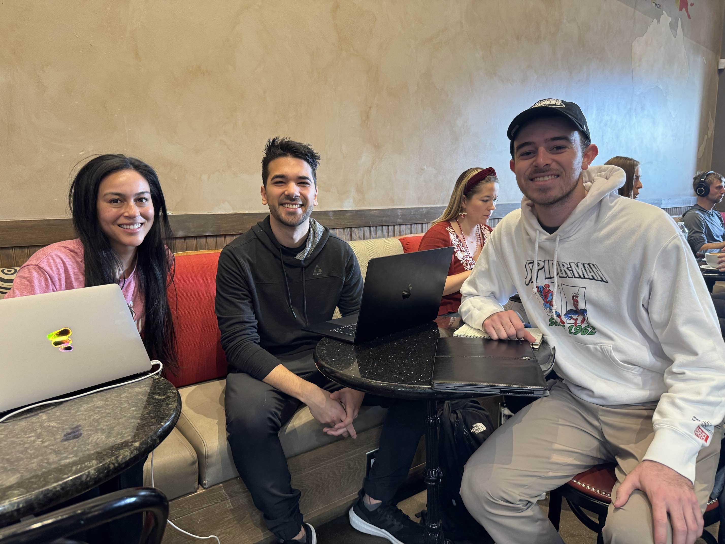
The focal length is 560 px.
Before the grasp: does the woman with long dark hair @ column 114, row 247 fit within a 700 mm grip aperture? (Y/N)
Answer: Y
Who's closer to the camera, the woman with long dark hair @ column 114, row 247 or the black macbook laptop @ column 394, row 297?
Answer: The black macbook laptop is closer.
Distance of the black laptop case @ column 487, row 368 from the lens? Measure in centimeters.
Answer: Approximately 115.1 cm.
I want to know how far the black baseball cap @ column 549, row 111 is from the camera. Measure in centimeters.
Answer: About 133.2 cm from the camera.
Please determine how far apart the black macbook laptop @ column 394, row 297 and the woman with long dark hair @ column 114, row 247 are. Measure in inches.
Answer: I get 33.3 in.
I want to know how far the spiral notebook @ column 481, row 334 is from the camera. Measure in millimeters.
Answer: Approximately 1400 mm.
